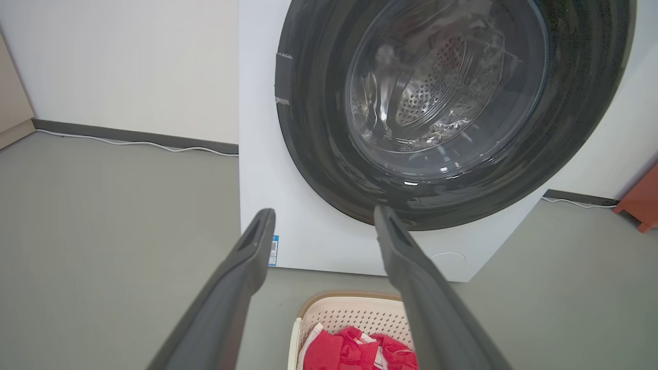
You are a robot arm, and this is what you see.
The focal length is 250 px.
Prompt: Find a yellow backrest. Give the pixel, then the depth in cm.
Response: Not in view

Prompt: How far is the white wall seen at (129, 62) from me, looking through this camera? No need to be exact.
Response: About 87 cm

